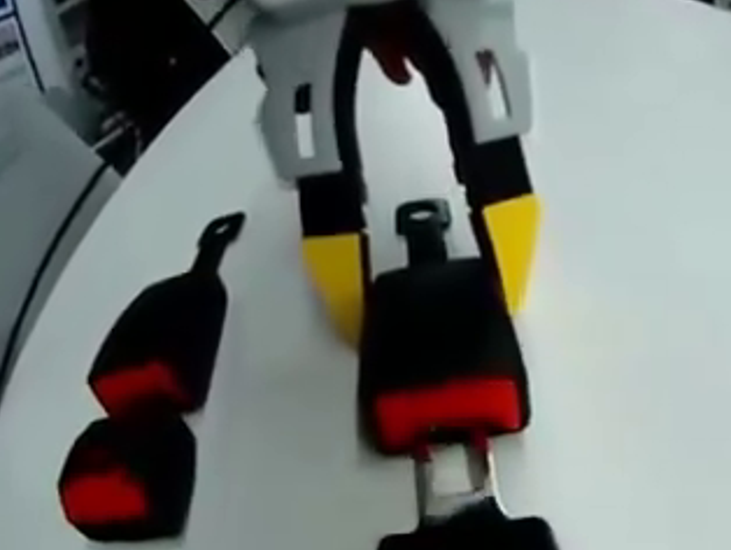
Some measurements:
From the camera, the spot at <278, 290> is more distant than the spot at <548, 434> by 9 centimetres.
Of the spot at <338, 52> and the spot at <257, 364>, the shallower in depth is the spot at <338, 52>.
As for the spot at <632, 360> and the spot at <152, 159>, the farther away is the spot at <152, 159>.
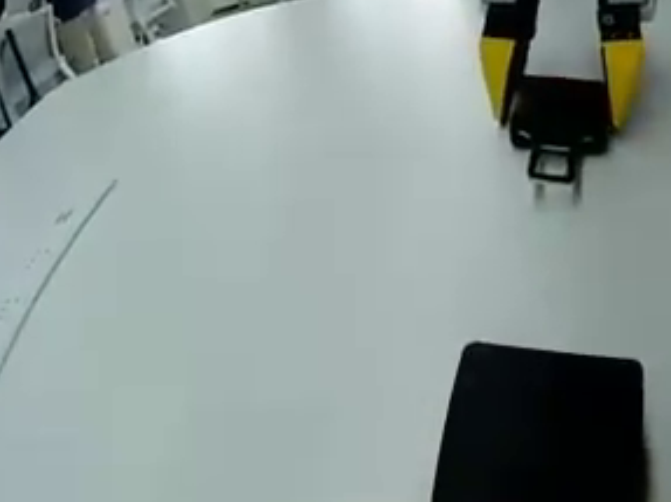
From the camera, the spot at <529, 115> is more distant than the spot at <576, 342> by 8 centimetres.
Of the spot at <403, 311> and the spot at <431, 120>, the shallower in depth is the spot at <403, 311>.
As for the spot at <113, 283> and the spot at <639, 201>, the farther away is the spot at <113, 283>.
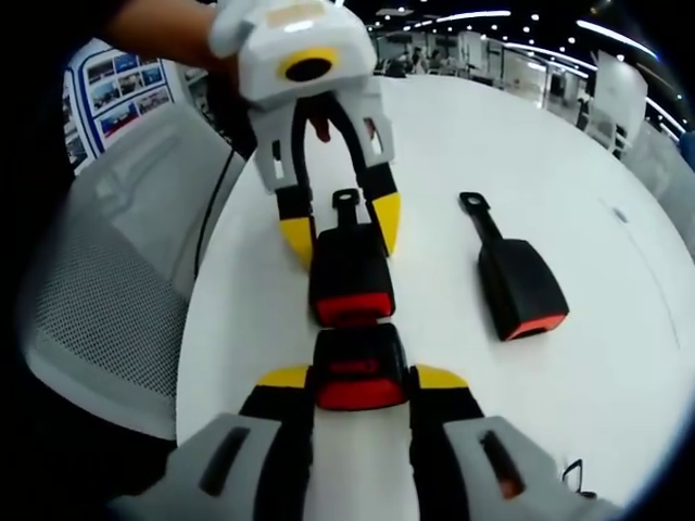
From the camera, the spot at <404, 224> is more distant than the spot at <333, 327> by 6 centimetres.
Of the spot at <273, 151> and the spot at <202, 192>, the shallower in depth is the spot at <273, 151>.
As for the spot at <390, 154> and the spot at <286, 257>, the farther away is the spot at <286, 257>.
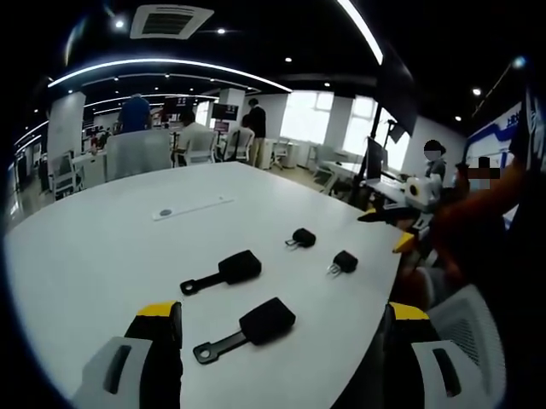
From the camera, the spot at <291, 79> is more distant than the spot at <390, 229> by 354 centimetres.
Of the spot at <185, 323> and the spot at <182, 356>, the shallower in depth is the spot at <182, 356>.
